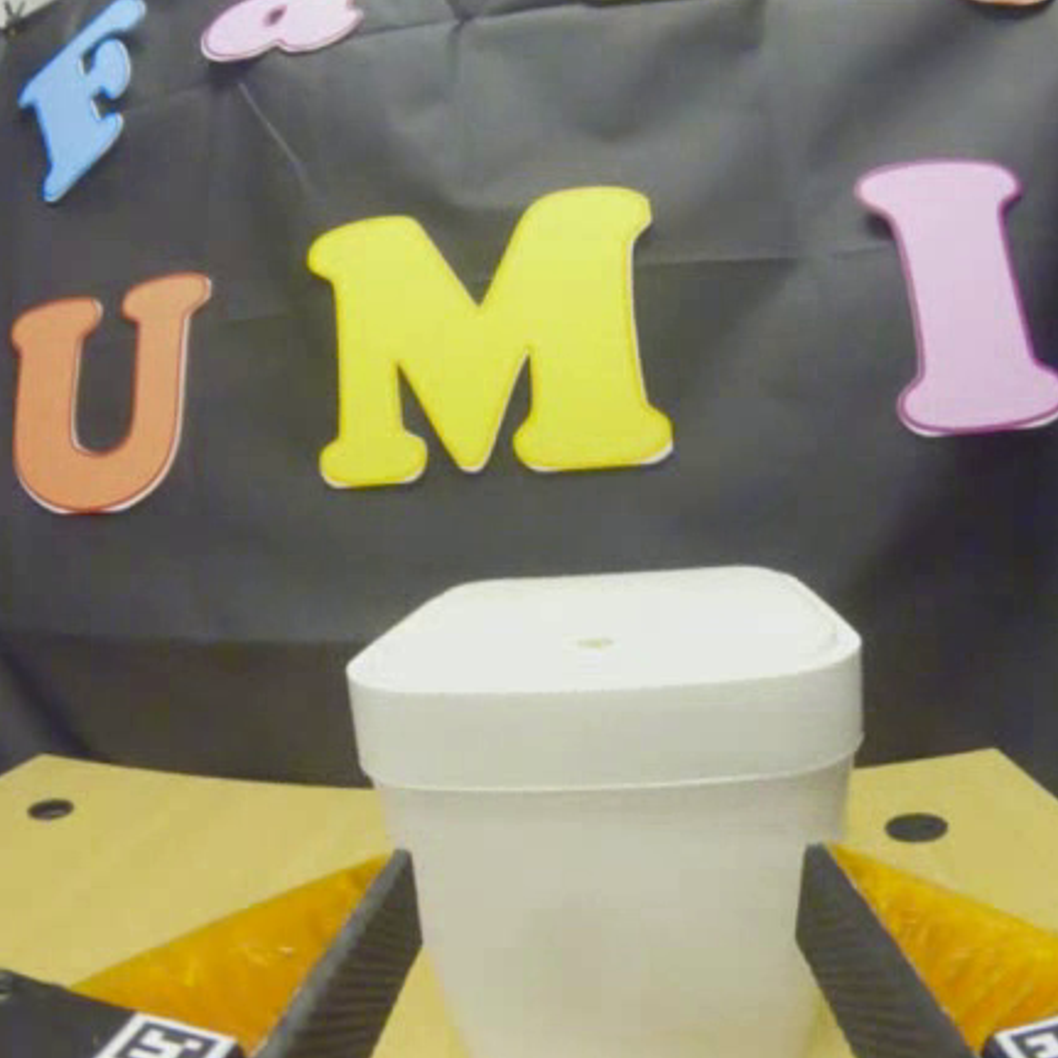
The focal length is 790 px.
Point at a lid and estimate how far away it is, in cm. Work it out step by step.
Position in the image: (553, 683)
Opposite edges: (350, 694), (858, 665)
Size in the image = √((858 − 350)² + (694 − 665)²) = 509 px
Physical size ≈ 18.7 cm
Depth = focal length × physical size ÷ size in the image = 790 × 18.7 ÷ 509 = 29.0 cm
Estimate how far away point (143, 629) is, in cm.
76.3
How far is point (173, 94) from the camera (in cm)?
73.1
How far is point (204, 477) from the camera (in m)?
0.756
